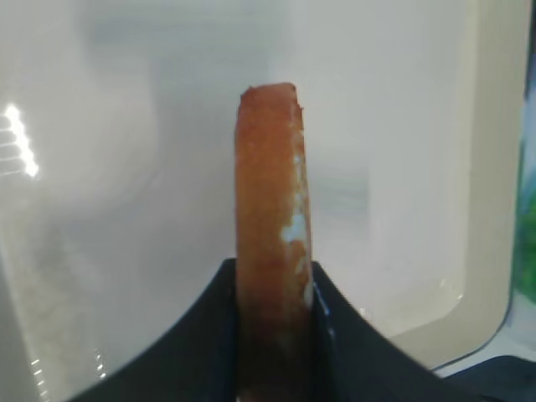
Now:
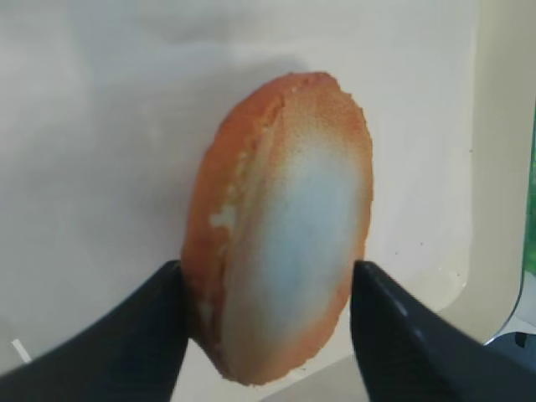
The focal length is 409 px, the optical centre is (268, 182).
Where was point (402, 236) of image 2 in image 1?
[403, 237]
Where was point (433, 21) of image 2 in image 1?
[431, 56]
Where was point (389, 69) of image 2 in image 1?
[393, 93]
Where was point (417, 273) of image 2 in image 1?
[417, 274]
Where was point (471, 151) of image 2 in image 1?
[466, 167]
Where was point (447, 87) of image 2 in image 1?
[444, 111]
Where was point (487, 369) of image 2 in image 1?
on the gripper
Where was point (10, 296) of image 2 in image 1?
[85, 245]
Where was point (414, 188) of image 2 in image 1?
[414, 196]
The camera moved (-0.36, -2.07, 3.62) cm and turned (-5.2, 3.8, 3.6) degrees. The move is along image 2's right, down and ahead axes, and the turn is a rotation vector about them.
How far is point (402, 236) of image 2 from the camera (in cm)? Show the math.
Same point in image 1: (403, 237)
Lens distortion: small
With the camera's turn undone = (403, 237) rotated by (5.2, -3.8, -3.6) degrees = (375, 191)
Shift in y = 191 - 236 = -45 px
Pixels from centre = 191 - 182 = 9 px
Depth = (focal length * move down - pixels from centre * move ahead) / shift = (409 * (-2.07) - 9 * 3.62) / (-45) = (-846.63 - 32.58) / (-45) = -879.21 / (-45) = 19.5 cm
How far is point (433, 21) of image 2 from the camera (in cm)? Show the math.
Same point in image 1: (431, 56)
Lens distortion: small
With the camera's turn undone = (431, 56) rotated by (5.2, -3.8, -3.6) degrees = (396, 8)
Shift in x = 396 - 433 = -37 px
Pixels from centre = 396 - 268 = 128 px
Depth = (focal length * move right - pixels from centre * move ahead) / shift = (409 * (-0.36) - 128 * 3.62) / (-37) = (-147.24 - 463.36) / (-37) = -610.6 / (-37) = 16.5 cm
